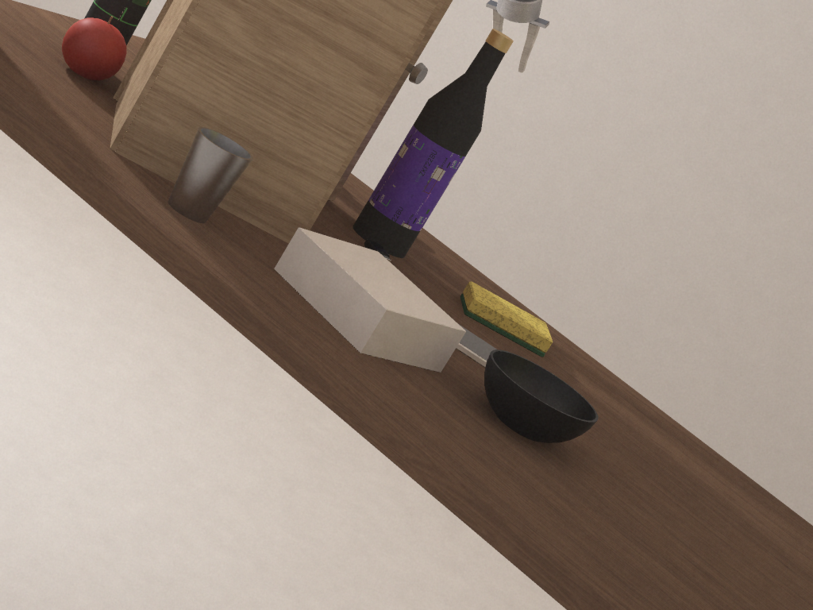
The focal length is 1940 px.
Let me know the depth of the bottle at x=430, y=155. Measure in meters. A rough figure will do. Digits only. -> 2.4
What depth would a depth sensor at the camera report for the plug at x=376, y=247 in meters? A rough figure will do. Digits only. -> 2.4
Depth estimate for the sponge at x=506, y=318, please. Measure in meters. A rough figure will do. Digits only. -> 2.3
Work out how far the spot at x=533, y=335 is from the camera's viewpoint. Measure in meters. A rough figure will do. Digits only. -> 2.4
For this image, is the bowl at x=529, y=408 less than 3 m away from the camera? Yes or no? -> Yes
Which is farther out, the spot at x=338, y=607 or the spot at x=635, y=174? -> spot at x=635, y=174
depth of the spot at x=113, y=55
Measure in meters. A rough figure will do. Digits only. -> 2.3
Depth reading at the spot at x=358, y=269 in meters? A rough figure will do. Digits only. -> 2.0
